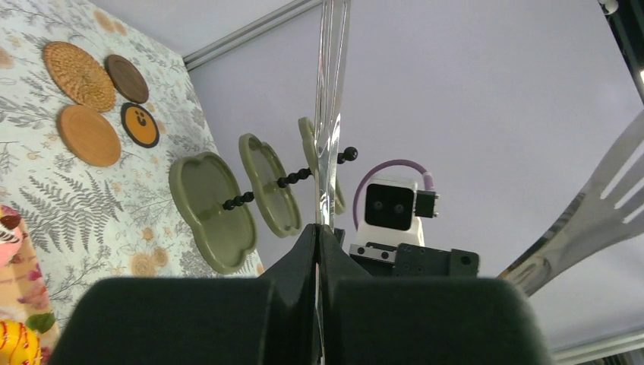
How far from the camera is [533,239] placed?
79.4 centimetres

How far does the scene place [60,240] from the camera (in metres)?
0.354

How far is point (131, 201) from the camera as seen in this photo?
0.476 meters

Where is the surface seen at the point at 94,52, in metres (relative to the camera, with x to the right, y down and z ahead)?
(-0.372, -0.217, 0.524)

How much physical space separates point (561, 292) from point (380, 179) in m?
0.774

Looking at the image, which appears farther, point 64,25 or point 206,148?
point 206,148

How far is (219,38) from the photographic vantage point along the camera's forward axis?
83.7cm

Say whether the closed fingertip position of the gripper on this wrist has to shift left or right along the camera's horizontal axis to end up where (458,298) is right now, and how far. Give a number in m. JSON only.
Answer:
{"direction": "right", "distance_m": 0.016}

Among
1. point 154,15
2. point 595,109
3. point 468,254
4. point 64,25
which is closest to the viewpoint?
point 468,254

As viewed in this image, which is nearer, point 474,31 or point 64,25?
point 64,25

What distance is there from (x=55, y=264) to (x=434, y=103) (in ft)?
2.563

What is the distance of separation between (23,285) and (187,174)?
34.3 cm

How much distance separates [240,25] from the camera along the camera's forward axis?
823 millimetres

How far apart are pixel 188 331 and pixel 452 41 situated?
90.4 centimetres

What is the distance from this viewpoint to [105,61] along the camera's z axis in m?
0.538

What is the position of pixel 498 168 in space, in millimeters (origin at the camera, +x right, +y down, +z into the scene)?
(429, -43, 796)

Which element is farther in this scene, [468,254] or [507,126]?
[507,126]

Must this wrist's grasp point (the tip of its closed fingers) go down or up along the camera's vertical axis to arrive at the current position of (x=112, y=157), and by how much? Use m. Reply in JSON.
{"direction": "up", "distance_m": 0.061}

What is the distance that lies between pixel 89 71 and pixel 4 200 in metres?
0.257

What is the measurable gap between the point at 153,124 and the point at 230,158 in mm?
303

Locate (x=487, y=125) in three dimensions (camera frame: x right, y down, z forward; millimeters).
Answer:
(399, -147, 792)

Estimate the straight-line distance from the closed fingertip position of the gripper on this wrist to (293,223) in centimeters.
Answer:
56.2

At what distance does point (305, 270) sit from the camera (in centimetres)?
8.9

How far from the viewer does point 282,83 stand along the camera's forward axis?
0.860 meters

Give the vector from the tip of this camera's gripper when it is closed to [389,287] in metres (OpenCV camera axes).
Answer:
(0.009, -0.008, -0.115)

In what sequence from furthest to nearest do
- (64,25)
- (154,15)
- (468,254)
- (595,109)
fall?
1. (595,109)
2. (154,15)
3. (64,25)
4. (468,254)

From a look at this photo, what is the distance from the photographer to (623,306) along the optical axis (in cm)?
76.8
